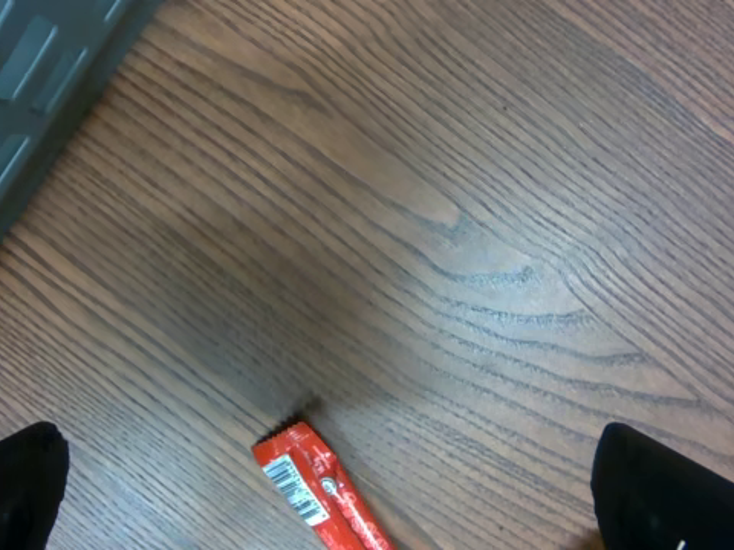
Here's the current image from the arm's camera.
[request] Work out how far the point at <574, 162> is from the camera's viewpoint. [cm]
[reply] 21.7 centimetres or so.
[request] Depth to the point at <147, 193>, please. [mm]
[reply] Maybe 210 millimetres.
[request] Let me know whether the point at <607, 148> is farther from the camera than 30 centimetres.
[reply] No.
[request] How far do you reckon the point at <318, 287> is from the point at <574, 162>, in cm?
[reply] About 12.1 centimetres.
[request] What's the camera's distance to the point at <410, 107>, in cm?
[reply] 21.2 centimetres from the camera.
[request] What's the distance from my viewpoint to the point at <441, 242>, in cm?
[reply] I'd say 21.7 centimetres.
